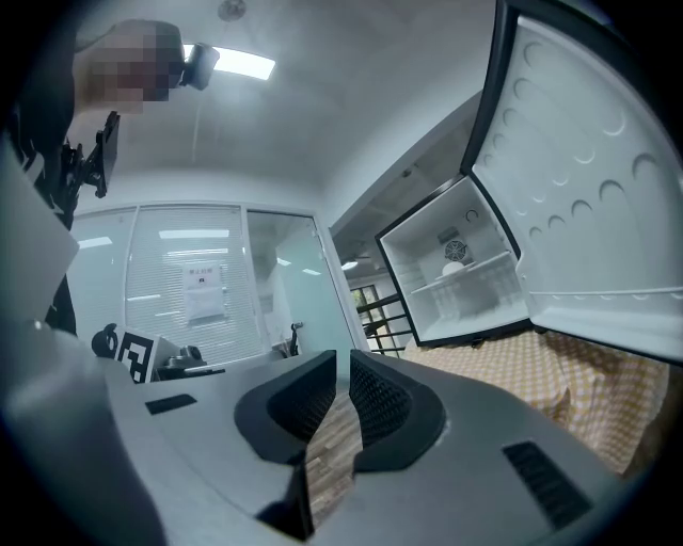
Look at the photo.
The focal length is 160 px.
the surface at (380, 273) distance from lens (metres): 4.5
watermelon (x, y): Not found
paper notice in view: 1
